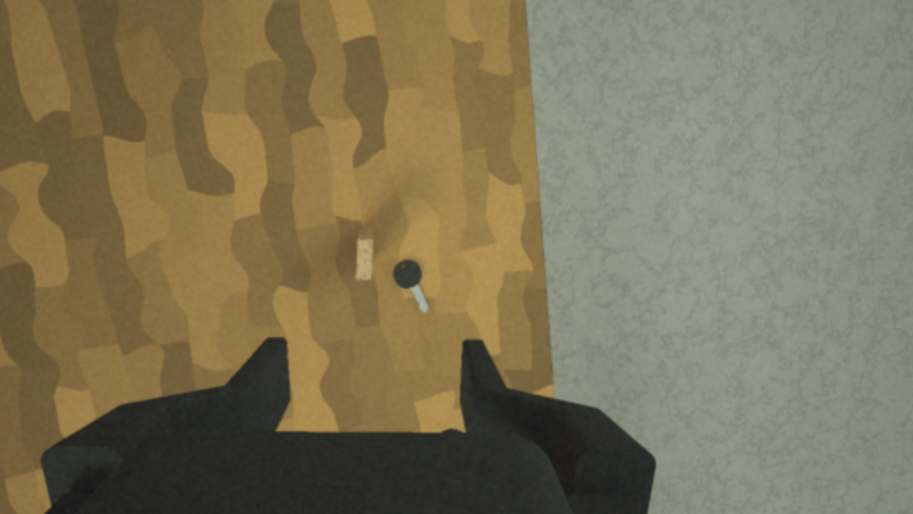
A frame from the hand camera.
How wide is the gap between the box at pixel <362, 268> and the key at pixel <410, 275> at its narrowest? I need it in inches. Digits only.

0.8

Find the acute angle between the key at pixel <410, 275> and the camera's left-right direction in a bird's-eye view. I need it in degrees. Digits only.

58

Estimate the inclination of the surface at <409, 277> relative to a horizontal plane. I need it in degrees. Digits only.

0

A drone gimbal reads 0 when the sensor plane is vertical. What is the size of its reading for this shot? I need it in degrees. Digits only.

75

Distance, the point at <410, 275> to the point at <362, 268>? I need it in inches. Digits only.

2.8

